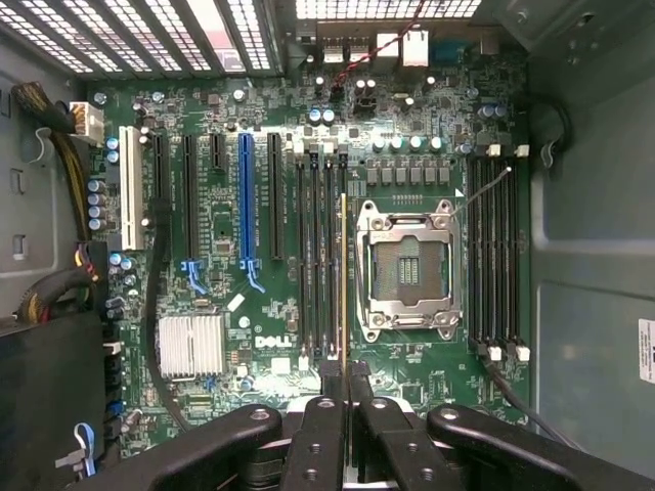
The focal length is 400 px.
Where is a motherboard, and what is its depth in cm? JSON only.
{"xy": [376, 253], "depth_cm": 29.2}
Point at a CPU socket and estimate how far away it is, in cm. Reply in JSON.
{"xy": [407, 255], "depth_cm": 29.3}
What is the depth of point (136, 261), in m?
0.292
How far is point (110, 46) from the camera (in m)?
0.242
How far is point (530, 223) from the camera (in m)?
0.299
